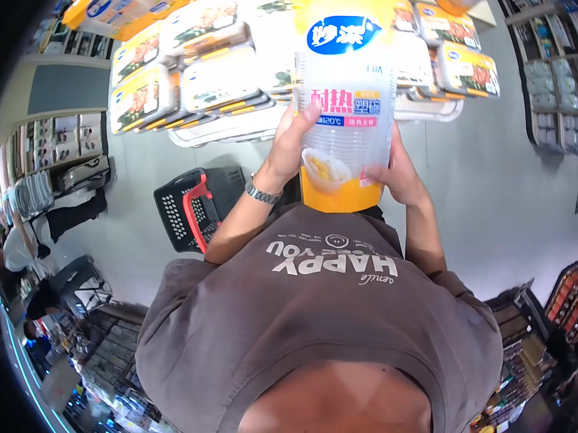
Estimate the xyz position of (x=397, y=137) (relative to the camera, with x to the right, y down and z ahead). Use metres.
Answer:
(0.144, -0.110, 0.262)

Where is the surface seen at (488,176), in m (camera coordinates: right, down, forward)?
(2.003, -0.440, 1.550)

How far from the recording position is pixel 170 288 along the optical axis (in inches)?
11.60

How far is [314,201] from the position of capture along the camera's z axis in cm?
28.8

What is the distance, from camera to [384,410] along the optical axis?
0.354 ft

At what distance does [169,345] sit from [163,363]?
20 millimetres

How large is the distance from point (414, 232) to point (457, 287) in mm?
123

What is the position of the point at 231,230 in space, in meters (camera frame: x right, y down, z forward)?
(-0.098, 0.023, 0.367)

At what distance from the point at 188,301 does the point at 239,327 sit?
0.260 ft

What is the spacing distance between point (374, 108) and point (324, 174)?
96 millimetres

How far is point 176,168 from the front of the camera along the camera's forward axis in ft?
6.167

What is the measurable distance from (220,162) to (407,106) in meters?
1.385

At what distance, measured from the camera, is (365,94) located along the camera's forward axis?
188 mm

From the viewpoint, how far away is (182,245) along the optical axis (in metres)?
1.299

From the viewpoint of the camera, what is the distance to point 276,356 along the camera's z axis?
0.147 metres

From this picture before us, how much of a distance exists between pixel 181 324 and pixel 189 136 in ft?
2.238

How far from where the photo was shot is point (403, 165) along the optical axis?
0.261 m

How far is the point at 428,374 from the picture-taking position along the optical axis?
4.63 inches
